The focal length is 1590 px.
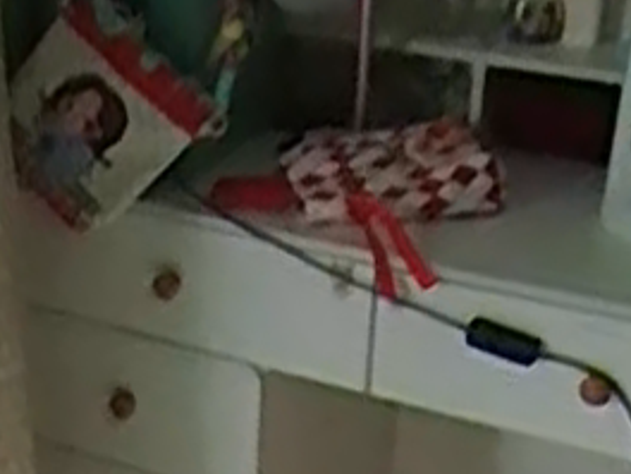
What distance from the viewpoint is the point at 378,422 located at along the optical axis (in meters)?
1.71

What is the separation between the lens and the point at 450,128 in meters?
1.56

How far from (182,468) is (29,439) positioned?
0.558 feet

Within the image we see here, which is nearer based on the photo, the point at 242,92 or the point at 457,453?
the point at 242,92

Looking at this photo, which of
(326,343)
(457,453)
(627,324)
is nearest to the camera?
(627,324)

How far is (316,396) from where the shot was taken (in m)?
1.59

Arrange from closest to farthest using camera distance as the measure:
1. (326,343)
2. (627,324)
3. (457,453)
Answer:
(627,324) < (326,343) < (457,453)

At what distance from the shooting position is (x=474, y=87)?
5.335ft

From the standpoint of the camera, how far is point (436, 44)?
5.292ft

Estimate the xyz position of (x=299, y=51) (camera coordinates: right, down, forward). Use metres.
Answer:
(-0.015, -0.178, 1.537)

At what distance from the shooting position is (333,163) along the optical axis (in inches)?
59.96

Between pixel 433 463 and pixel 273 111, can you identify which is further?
pixel 433 463

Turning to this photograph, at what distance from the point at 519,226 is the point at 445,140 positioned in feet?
0.40

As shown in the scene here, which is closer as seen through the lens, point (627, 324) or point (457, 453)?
point (627, 324)

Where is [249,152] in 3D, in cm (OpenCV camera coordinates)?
(-6.3, -8.2, 154.6)

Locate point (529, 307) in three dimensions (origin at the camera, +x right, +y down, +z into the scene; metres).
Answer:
(0.175, 0.058, 1.355)

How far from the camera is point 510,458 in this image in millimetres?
1872

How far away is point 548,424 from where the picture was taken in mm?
1423

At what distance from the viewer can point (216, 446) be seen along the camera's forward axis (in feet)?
5.18

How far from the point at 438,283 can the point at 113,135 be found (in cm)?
33.2

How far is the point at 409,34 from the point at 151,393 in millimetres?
439

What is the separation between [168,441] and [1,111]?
1.289 ft

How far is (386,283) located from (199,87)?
26.4 centimetres
